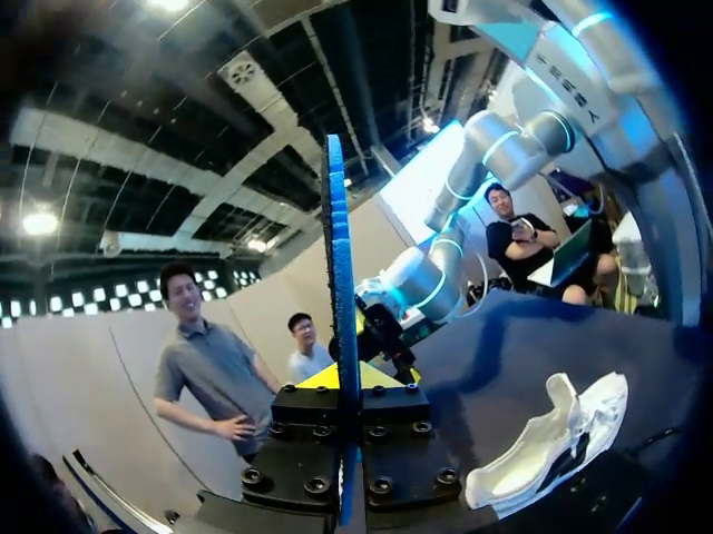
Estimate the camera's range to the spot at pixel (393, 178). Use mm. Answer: 2119
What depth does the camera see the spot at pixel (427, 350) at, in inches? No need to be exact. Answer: 37
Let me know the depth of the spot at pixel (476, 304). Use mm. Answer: 1043
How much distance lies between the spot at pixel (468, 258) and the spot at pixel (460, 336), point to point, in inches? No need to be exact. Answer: 57
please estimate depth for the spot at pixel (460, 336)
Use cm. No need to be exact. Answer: 84
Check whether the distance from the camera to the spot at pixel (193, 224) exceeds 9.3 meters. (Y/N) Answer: N
